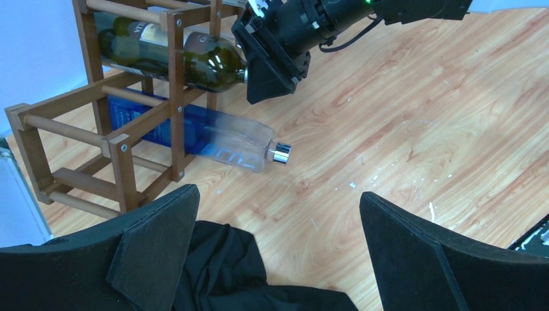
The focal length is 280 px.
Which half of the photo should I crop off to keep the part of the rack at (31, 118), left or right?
right
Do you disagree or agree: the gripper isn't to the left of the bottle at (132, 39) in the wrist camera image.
agree
